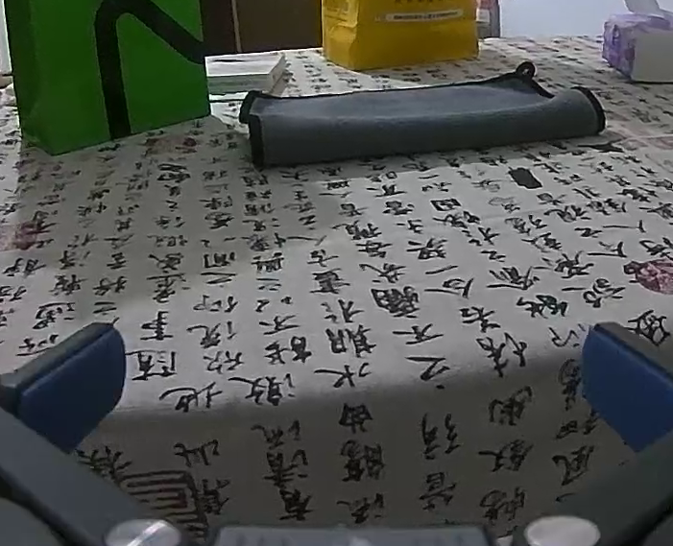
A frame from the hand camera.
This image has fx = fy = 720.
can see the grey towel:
true
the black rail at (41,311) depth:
no black rail visible
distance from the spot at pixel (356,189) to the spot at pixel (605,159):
197mm
